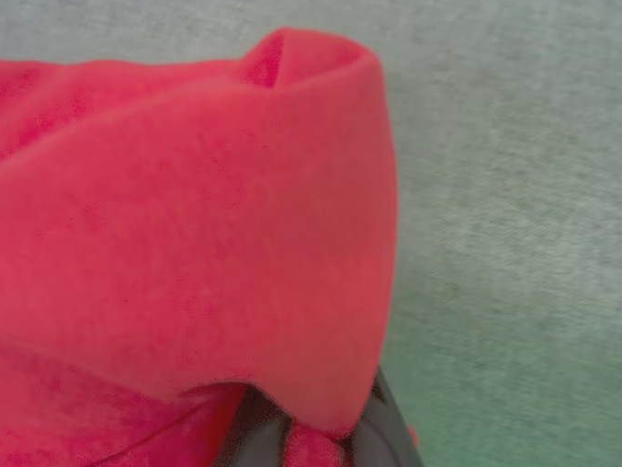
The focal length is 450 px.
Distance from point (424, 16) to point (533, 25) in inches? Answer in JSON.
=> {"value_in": 1.2}
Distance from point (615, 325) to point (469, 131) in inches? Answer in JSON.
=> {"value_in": 2.5}
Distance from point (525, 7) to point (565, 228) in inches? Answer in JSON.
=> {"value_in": 2.7}
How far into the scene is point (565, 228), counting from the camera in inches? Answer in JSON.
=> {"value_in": 4.7}
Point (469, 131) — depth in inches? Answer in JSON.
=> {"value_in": 5.1}
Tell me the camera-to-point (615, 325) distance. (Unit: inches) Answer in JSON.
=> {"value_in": 4.4}
